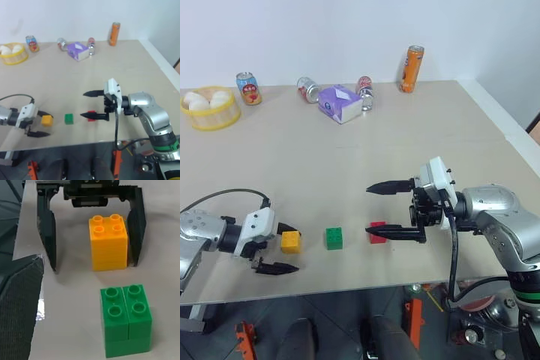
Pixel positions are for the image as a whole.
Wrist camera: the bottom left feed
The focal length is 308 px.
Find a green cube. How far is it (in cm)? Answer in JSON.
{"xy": [124, 317], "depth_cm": 18.7}
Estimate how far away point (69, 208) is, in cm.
34.5
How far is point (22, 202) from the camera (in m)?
0.354
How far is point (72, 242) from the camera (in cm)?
30.0
